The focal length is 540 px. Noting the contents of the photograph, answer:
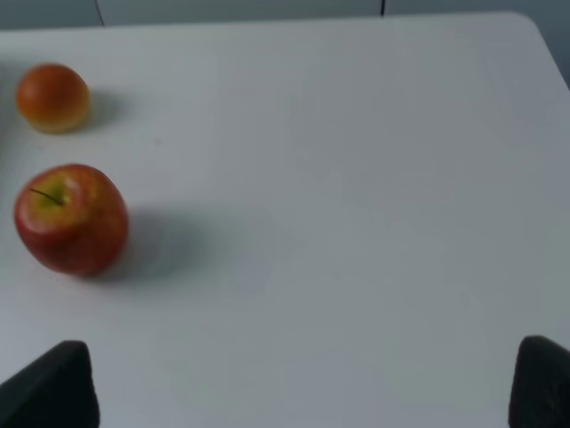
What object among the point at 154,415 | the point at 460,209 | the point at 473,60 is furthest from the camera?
the point at 473,60

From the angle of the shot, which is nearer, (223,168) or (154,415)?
(154,415)

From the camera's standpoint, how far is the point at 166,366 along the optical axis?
0.384 metres

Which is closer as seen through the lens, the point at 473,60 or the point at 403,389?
the point at 403,389

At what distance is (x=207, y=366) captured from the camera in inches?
15.10

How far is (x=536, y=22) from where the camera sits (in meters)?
0.701

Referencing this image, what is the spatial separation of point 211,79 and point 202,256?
8.28 inches

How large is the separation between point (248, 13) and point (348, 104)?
0.245 m

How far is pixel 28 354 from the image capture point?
392 mm

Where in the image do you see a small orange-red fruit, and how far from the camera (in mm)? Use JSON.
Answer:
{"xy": [52, 96], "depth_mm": 492}

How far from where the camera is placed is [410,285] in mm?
418

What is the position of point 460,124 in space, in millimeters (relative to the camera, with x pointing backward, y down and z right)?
(-515, -85, 164)

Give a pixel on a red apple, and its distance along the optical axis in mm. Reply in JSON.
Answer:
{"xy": [69, 218], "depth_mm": 385}

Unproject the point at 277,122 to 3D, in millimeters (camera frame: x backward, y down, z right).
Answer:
(-521, -88, -9)

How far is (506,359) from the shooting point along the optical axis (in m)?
0.383

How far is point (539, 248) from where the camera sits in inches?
17.17

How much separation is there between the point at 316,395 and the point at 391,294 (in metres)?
0.096

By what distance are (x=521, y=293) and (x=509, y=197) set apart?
92 mm

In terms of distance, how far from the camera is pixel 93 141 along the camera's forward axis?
50.9cm
